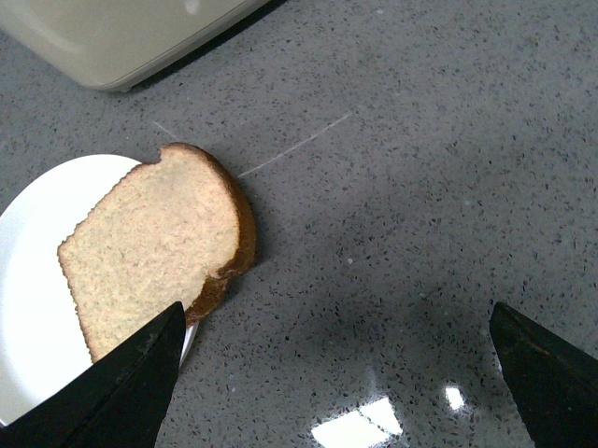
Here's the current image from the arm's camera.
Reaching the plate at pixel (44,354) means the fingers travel seven inches left, five inches down and four inches forward.
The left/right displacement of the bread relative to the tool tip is three inches left.
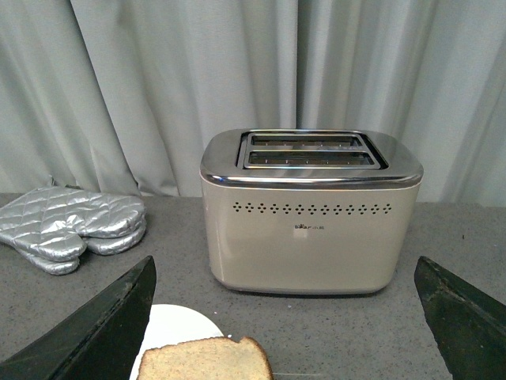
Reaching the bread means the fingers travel two inches left, nine inches down and four inches forward.
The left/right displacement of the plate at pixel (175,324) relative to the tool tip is four inches left.
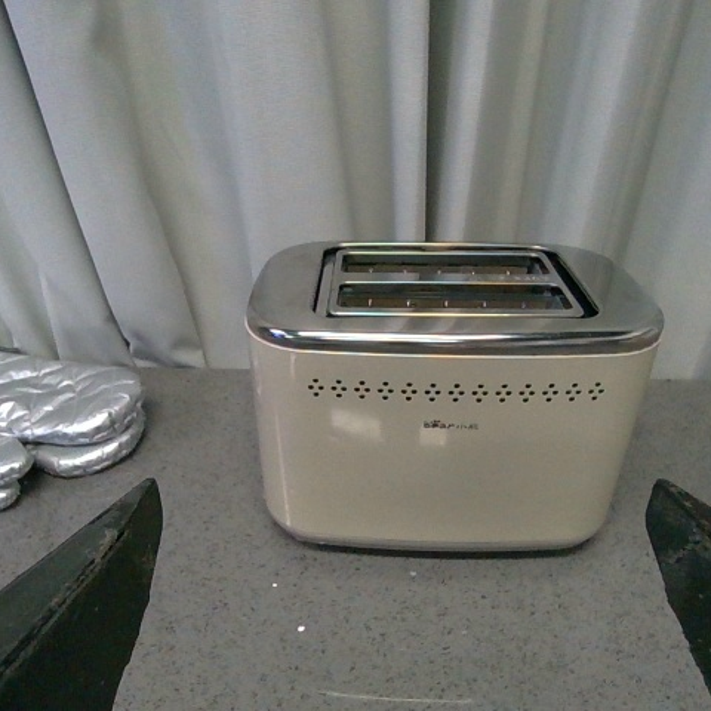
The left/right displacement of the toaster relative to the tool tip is two inches right.
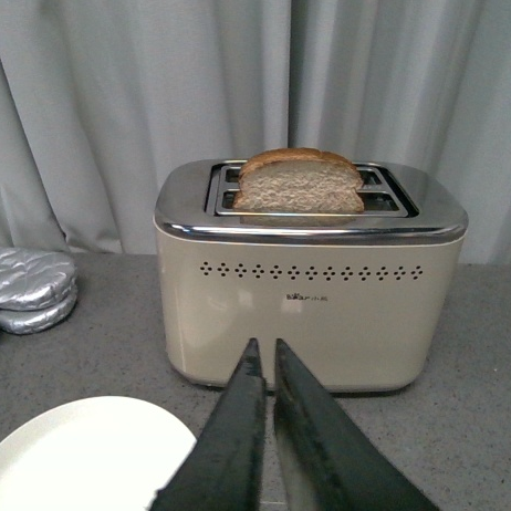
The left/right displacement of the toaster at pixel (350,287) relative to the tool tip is four inches right.
